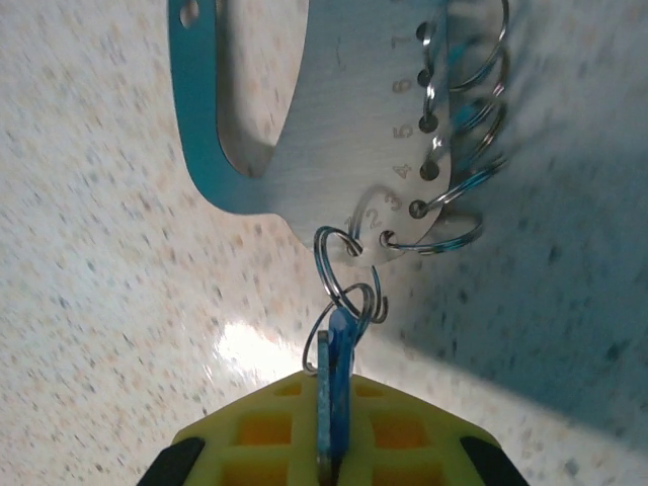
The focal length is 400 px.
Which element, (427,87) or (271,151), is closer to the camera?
(427,87)

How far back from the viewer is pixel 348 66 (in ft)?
0.335

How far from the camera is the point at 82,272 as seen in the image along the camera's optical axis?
160 millimetres

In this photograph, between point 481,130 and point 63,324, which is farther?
point 63,324

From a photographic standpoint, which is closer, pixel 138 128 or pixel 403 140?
pixel 403 140

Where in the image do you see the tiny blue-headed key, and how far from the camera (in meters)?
(334, 368), 0.074 meters

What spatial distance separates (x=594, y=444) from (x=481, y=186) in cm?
6.7

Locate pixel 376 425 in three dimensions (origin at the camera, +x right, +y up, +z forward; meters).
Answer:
(0.009, -0.032, 0.070)

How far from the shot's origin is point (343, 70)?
4.04 inches

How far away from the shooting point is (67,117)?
0.503 ft

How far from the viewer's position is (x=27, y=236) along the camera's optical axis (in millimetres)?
173

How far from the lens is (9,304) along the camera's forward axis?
18.5 cm

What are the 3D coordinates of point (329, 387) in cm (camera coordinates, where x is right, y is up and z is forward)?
(0.1, -2.4, 6.9)

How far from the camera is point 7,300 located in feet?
0.605

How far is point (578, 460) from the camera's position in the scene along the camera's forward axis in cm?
9.5

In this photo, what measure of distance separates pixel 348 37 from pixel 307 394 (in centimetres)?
8.6

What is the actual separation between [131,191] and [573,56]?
0.459 ft

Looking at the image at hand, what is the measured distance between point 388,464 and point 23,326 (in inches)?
7.63
